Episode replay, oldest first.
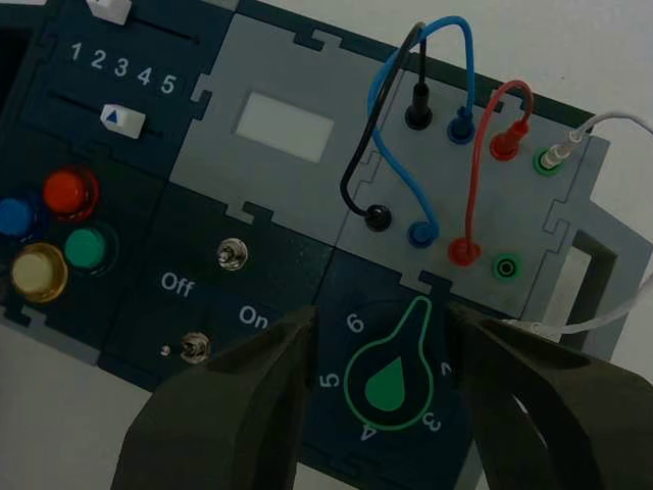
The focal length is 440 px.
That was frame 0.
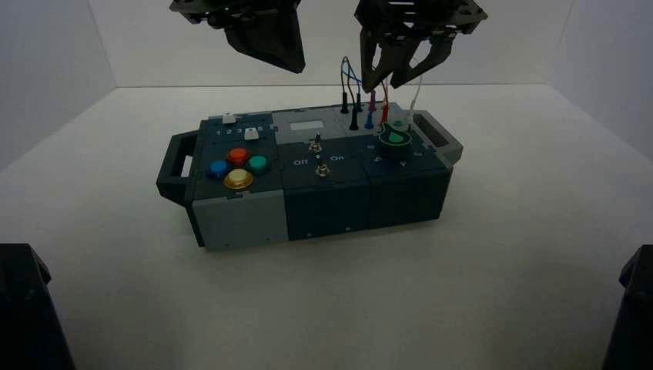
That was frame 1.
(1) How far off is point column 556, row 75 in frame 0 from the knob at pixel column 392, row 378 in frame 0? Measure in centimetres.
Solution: Approximately 23.9 cm.
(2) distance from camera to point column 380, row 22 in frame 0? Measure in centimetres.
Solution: Approximately 31.0 cm.
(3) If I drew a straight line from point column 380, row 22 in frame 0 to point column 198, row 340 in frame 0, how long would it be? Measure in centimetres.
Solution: Approximately 24.9 cm.
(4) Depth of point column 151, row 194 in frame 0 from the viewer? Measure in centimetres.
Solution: Approximately 24.3 cm.
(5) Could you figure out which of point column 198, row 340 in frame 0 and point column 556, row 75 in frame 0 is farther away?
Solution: Point column 556, row 75 in frame 0.
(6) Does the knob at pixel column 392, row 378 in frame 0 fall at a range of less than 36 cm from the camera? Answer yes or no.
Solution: Yes.
